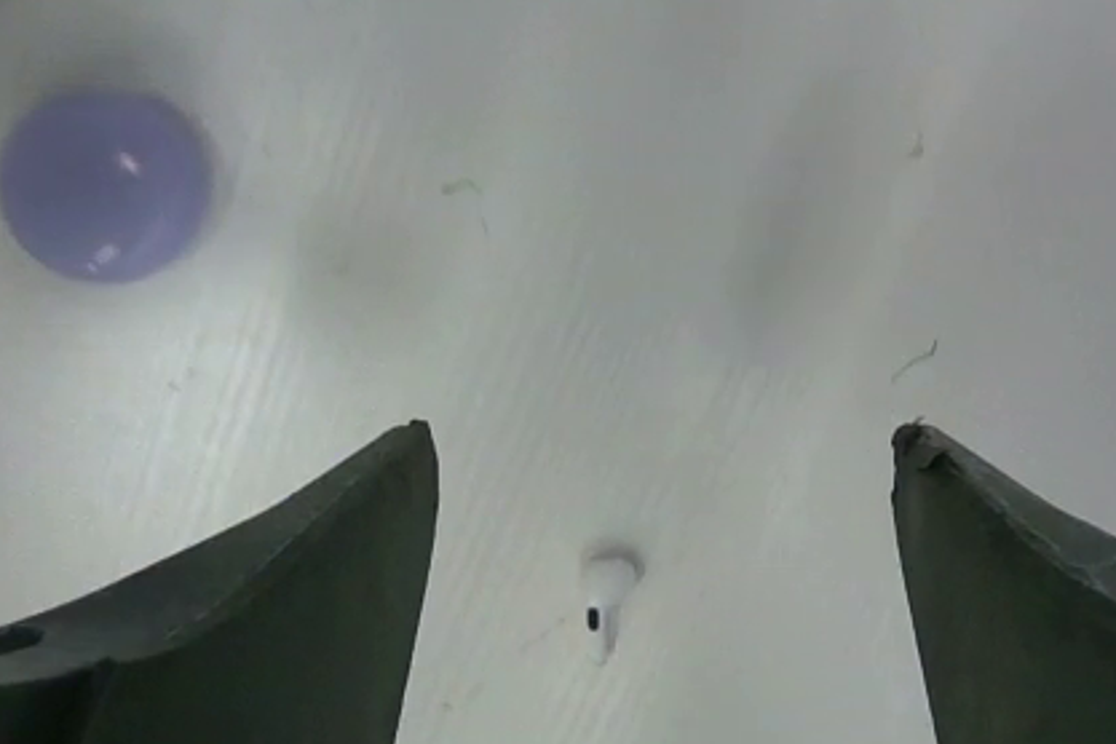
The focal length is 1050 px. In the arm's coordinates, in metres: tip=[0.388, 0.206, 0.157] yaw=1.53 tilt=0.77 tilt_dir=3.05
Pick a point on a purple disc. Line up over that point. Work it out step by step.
Purple disc: at (103, 169)
Spot straight below the gripper: (642, 324)
Error right in the picture ≈ -0.134 m
Error up in the picture ≈ 0.042 m
Picture right, in the arm's axes = (cos(yaw), sin(yaw)) = (cos(1.53), sin(1.53)) = (0.041, 0.999)
Picture up, in the arm's axes = (-sin(yaw), cos(yaw)) = (-0.999, 0.041)
Move = error right × picture right + error up × picture up = -0.134 × (0.041, 0.999) + 0.042 × (-0.999, 0.041) = (-0.047, -0.132) m
Goal = tip + move = (0.388, 0.206) + (-0.047, -0.132) = (0.341, 0.074) m
Length of the move = √((-0.047)² + (-0.132)²) = 0.140 m
Lined up to begin with (within 0.02 m)? 0.140 ≥ 0.02, so no
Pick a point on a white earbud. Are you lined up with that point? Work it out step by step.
White earbud: at (614, 571)
Spot straight below the gripper: (642, 324)
Error right in the picture ≈ -0.008 m
Error up in the picture ≈ -0.072 m
Picture right, in the arm's axes = (cos(yaw), sin(yaw)) = (cos(1.53), sin(1.53)) = (0.041, 0.999)
Picture up, in the arm's axes = (-sin(yaw), cos(yaw)) = (-0.999, 0.041)
Move = error right × picture right + error up × picture up = -0.008 × (0.041, 0.999) + (-0.072) × (-0.999, 0.041) = (0.072, -0.011) m
Goal = tip + move = (0.388, 0.206) + (0.072, -0.011) = (0.460, 0.195) m
Length of the move = √(0.072² + (-0.011)²) = 0.073 m
Lined up (within 0.02 m)? 0.073 ≥ 0.02, so no
